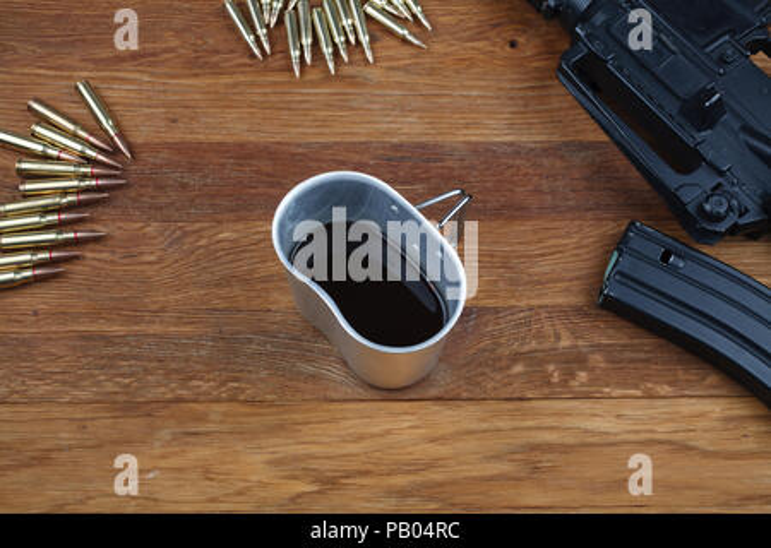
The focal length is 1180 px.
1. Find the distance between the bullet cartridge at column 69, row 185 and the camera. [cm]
approx. 62.3 cm
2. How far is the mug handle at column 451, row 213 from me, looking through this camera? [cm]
approx. 58.4 cm
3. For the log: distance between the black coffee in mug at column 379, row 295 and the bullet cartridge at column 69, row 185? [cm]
approx. 18.1 cm
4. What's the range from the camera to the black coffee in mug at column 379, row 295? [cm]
approx. 56.9 cm
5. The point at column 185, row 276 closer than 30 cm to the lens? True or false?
false
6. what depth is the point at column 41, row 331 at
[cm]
approx. 60.0 cm
